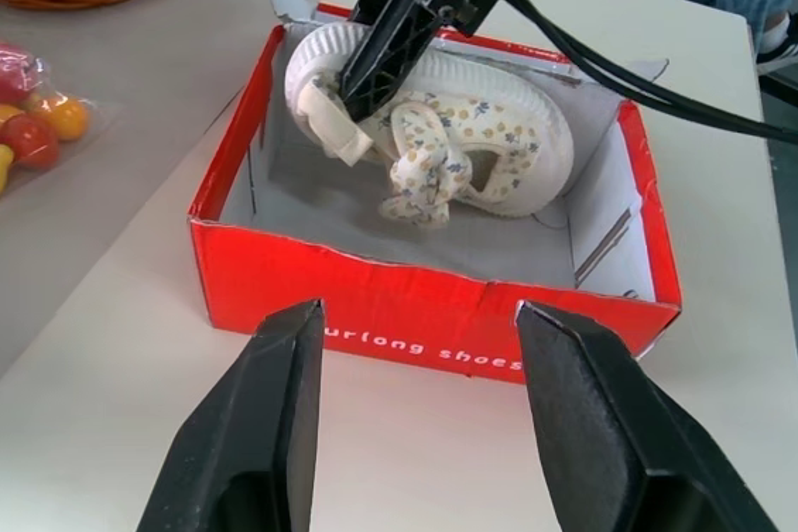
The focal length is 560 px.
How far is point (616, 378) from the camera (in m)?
0.070
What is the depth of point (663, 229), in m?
0.241
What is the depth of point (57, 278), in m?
0.281
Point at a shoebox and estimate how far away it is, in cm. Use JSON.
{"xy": [571, 251], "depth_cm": 32.5}
